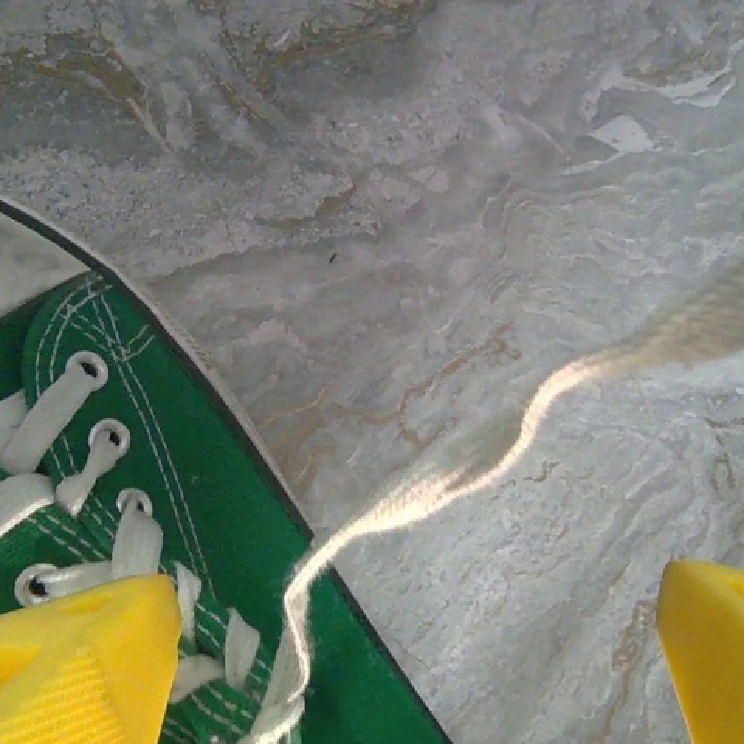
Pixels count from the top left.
<question>Would the gripper have to move left or right to meet the shoe located at (180, 465)?</question>
<answer>Left</answer>
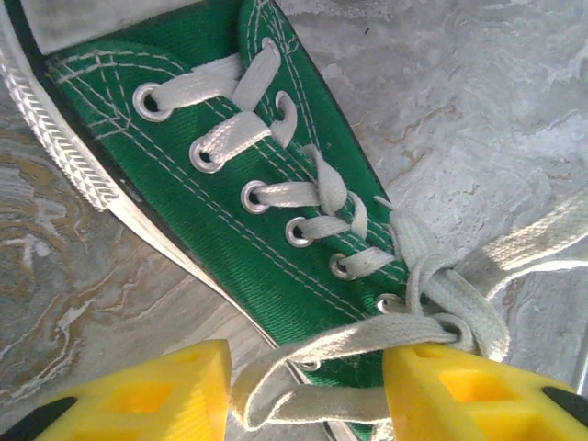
<question>Would the gripper have to move left or right to meet the loose knot located at (441, 286)?</question>
<answer>Right</answer>
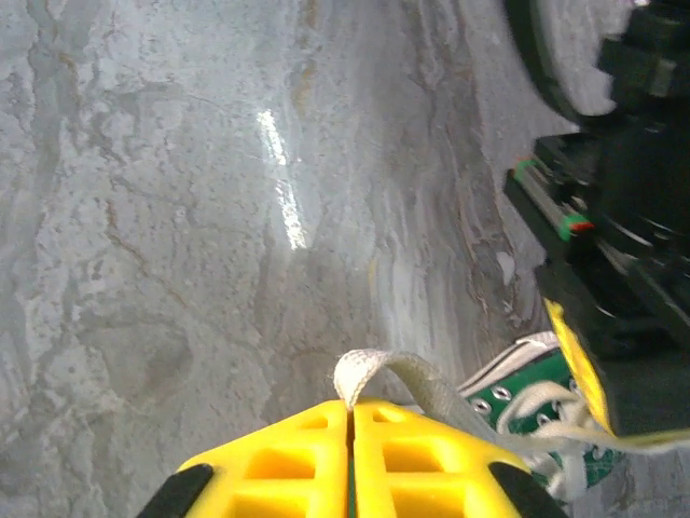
<question>Would the gripper have to move left or right to meet the shoe located at (518, 405)?</question>
<answer>Right</answer>
